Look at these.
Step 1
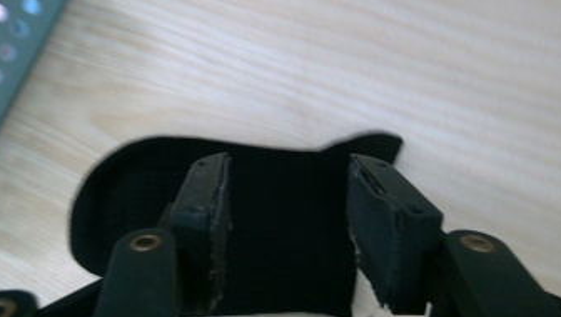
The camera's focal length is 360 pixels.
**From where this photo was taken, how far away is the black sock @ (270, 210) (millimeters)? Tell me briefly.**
The scene depth at the black sock @ (270, 210) is 188 mm.

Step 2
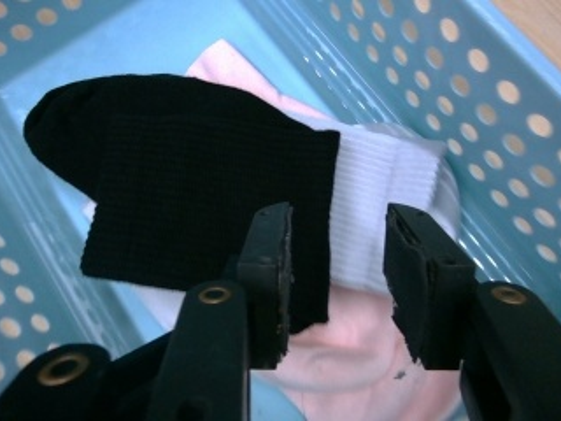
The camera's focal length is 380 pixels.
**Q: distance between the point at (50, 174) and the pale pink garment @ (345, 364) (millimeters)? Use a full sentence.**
Measured in 3D, the distance from the point at (50, 174) to the pale pink garment @ (345, 364) is 177 mm.

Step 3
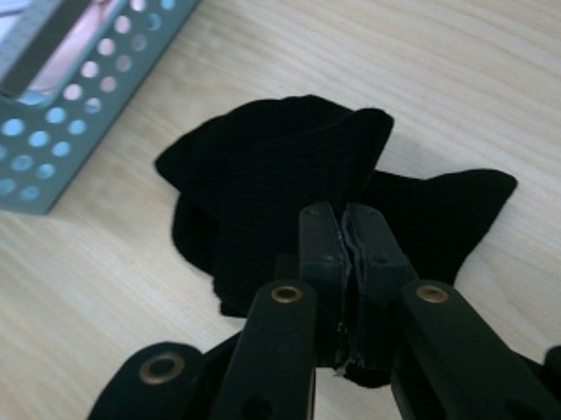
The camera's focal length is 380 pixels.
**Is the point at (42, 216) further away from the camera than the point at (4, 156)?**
yes

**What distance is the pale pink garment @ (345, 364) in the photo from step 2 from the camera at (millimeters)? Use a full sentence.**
Looking through the camera, the pale pink garment @ (345, 364) in the photo from step 2 is about 156 mm away.

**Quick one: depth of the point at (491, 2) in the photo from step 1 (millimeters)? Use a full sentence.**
From where the picture was taken, the point at (491, 2) in the photo from step 1 is about 210 mm away.

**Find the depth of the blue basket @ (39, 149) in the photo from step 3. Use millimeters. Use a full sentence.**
From the lens, the blue basket @ (39, 149) in the photo from step 3 is about 208 mm away.

